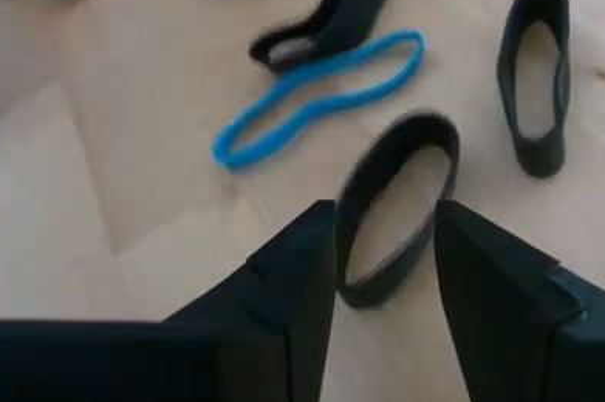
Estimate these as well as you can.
The approach depth from the fingertips to the black binder clip is about 8 cm.
In the wrist camera view, aligning the jaws with the black binder clip takes a move of 1 cm left and 4 cm up.
